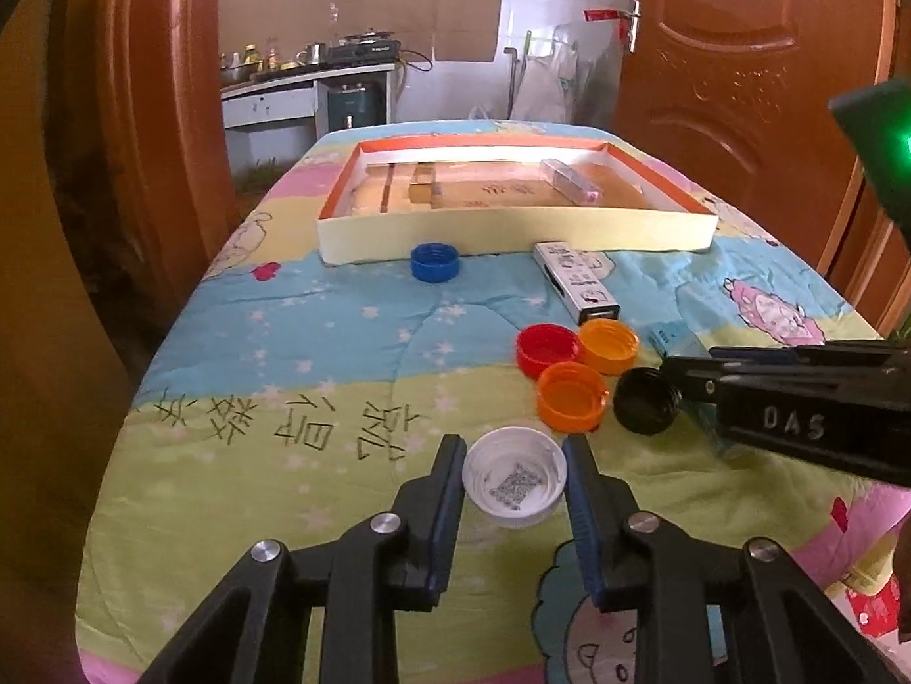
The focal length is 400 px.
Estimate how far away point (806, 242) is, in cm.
55.3
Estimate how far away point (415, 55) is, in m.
1.652
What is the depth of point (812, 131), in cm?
47.5
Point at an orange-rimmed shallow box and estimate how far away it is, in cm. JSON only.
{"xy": [478, 195], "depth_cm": 34.0}
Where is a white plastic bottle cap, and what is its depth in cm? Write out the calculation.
Pixel: (514, 473)
Opposite edges: (478, 440), (554, 507)
Size in the image = √((554 - 478)² + (507 - 440)²) = 101 px
True size ≈ 3.0 cm
Depth = focal length × true size / size in the image = 400 × 3.0 / 101 = 11.9 cm
